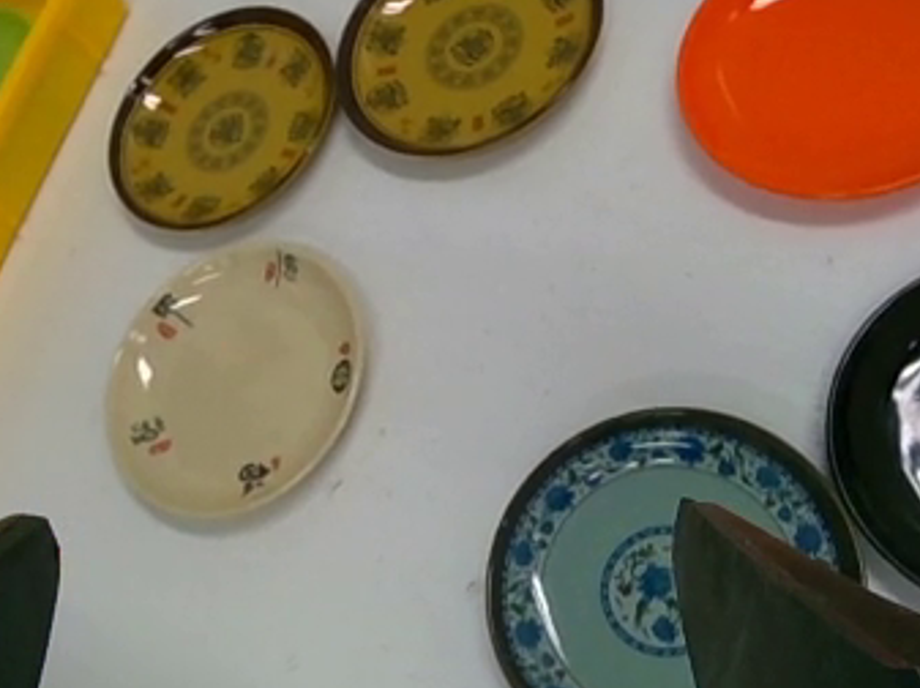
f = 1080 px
If this photo were printed and then turned round through a half circle, which side would the glossy round orange plate at column 861, row 55 be on, left or right? left
Relative to the glossy round orange plate at column 861, row 55, is steering to the left a move away from or toward it? away from
